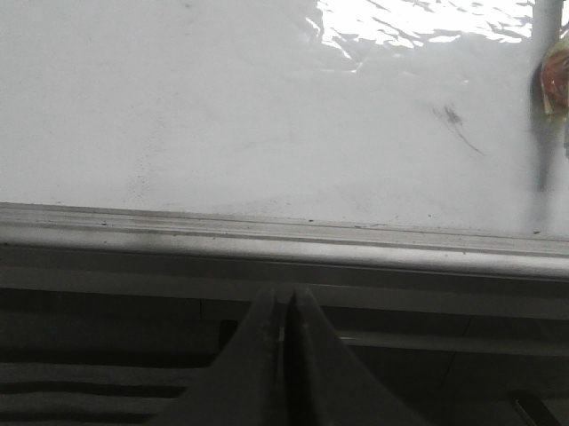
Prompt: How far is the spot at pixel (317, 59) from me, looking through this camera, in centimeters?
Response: It's 22.1 centimeters away.

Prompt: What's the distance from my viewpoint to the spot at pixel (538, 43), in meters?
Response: Roughly 0.222 meters.

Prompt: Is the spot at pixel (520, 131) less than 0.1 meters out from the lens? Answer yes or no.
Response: no

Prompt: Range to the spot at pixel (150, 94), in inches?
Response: 8.6 inches or so.

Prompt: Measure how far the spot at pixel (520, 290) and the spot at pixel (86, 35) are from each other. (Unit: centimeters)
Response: 24.8 centimeters or so.

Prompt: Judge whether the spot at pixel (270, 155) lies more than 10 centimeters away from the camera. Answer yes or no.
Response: yes

